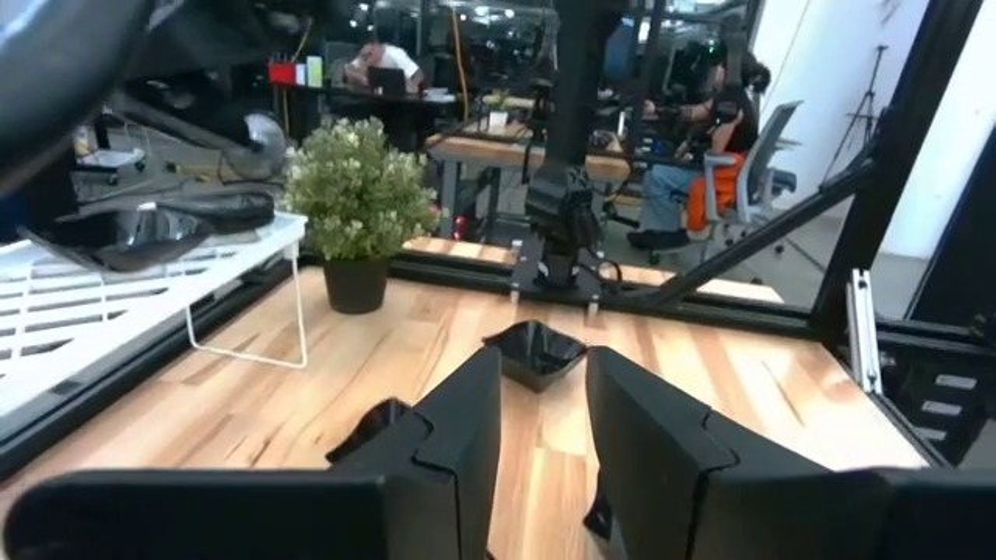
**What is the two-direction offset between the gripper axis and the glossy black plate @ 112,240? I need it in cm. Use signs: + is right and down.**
(-26.5, 2.8)

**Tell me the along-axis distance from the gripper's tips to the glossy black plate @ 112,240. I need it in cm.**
21.9

